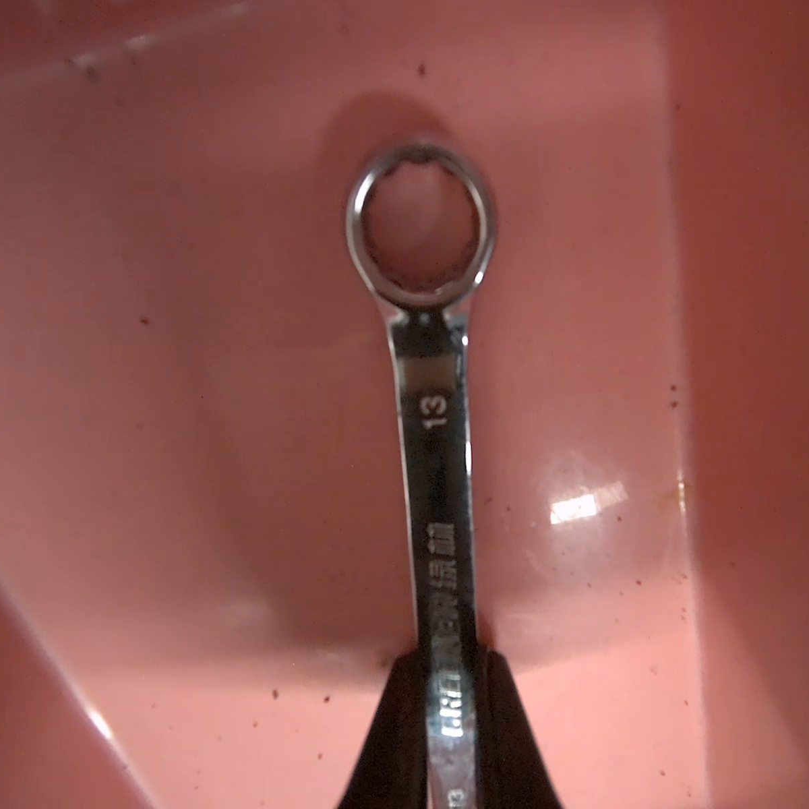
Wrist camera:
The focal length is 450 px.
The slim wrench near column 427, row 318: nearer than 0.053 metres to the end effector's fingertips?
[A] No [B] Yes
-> [A]
